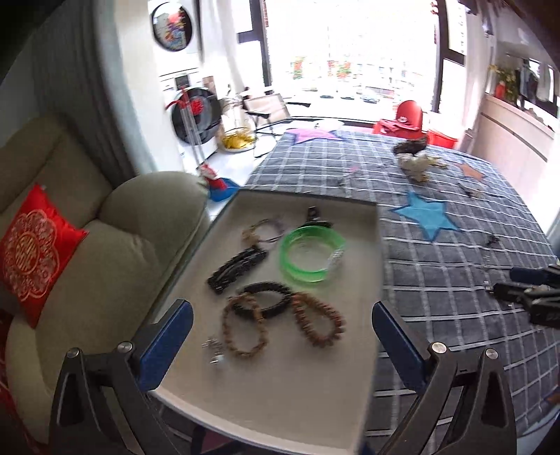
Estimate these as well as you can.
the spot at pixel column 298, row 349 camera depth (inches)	7.1
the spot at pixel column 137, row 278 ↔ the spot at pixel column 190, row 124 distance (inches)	38.8
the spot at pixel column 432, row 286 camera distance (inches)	8.3
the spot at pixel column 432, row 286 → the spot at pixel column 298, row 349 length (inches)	6.9
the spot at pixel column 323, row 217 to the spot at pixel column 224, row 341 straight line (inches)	8.0
